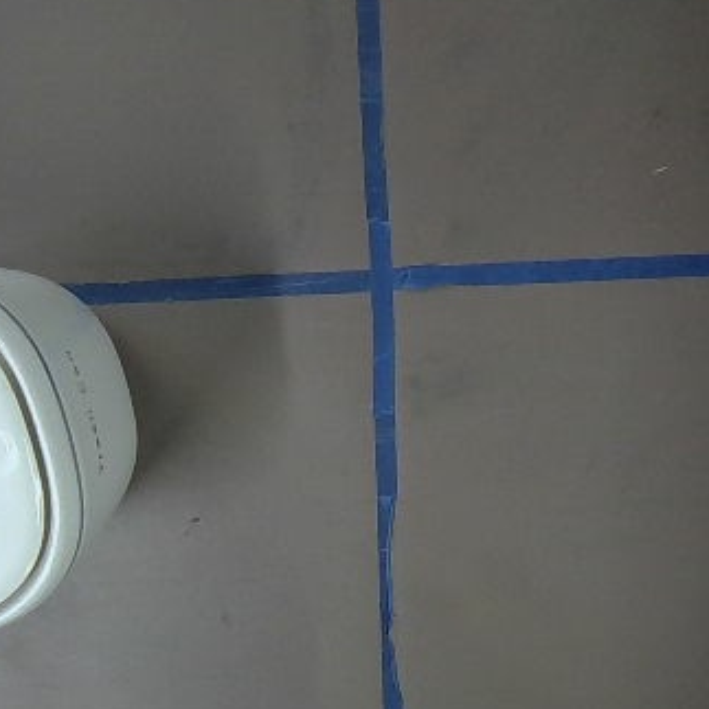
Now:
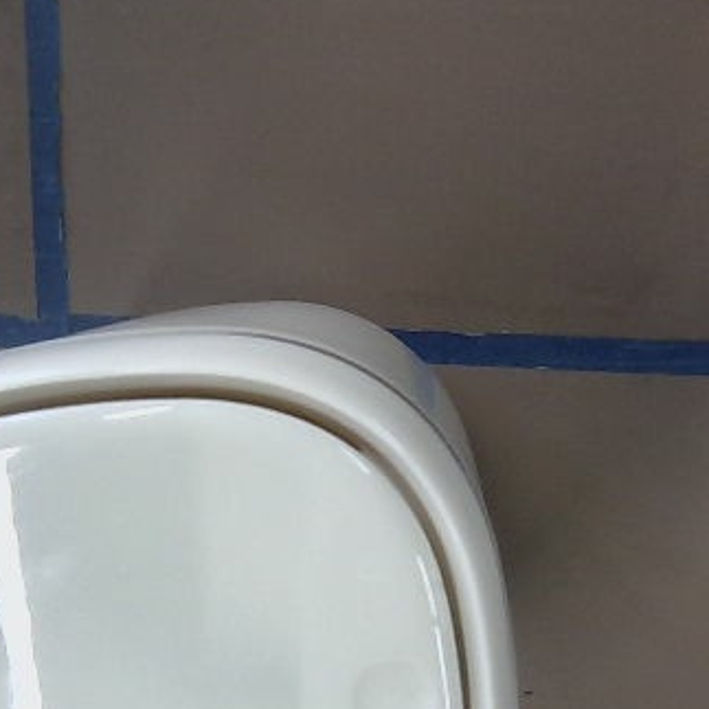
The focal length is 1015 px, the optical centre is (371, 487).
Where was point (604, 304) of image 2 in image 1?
[200, 255]
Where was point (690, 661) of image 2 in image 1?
[297, 487]
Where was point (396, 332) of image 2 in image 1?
[68, 285]
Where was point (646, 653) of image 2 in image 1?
[267, 484]
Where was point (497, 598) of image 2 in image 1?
[49, 397]
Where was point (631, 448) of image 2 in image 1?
[233, 348]
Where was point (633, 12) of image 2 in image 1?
[185, 72]
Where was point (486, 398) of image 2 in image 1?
[135, 323]
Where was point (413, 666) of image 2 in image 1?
[3, 434]
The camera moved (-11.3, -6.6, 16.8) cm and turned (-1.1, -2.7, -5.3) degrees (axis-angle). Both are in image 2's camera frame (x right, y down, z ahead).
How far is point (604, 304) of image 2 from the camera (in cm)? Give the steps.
Match in image 1: (200, 255)
Lens distortion: small
With the camera's turn undone = (200, 255) rotated by (1.1, 2.7, 5.3) degrees = (271, 223)
Shift in x = 271 - 604 = -333 px
Pixels from centre = 271 - 371 = -100 px
Depth = (focal length × move right - pixels from centre × move ahead) / shift = (1015 × (-11.3) - (-100) × 16.8) / (-333) = (-11469.5 - (-1680)) / (-333) = -9789.5 / (-333) = 29.4 cm
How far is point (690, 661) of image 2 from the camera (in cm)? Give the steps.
Match in image 1: (297, 487)
Lens distortion: small
With the camera's turn undone = (297, 487) rotated by (1.1, 2.7, 5.3) degrees = (346, 463)
Shift in x = 346 - 690 = -344 px
Pixels from centre = 346 - 371 = -25 px
Depth = (focal length × move right - pixels from centre × move ahead) / shift = (1015 × (-11.3) - (-25) × 16.8) / (-344) = (-11469.5 - (-420)) / (-344) = -11049.5 / (-344) = 32.1 cm
